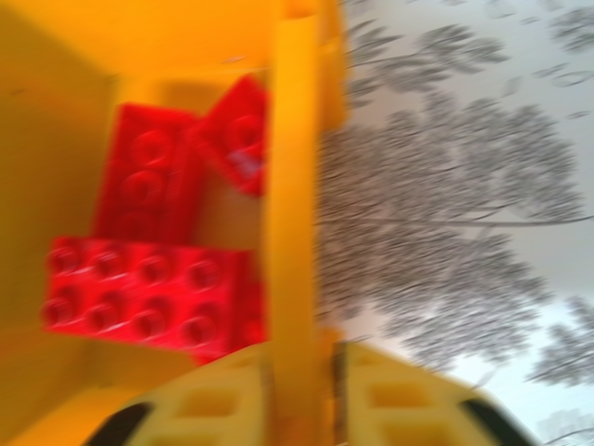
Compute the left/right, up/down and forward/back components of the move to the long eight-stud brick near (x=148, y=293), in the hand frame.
left 4.7 cm, up 0.5 cm and forward 2.2 cm
